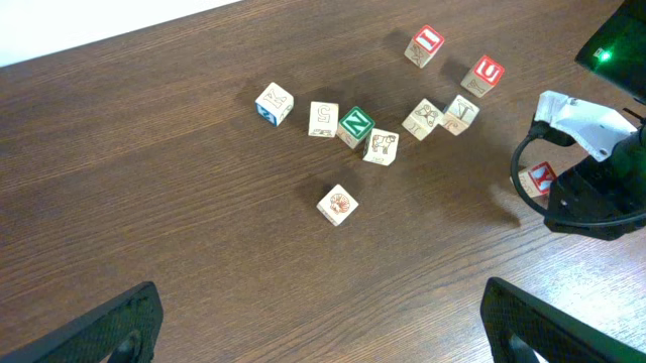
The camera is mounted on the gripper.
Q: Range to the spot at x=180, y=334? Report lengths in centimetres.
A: I'd say 32.3 centimetres.
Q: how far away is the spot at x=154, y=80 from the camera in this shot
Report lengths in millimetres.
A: Looks like 381 millimetres.
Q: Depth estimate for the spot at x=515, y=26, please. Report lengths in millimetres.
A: Roughly 446 millimetres.
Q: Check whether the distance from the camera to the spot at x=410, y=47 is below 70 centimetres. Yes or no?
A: yes
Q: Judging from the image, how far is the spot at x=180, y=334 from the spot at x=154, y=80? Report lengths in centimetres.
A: Around 28.2 centimetres.
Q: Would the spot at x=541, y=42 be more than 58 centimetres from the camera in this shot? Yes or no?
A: no
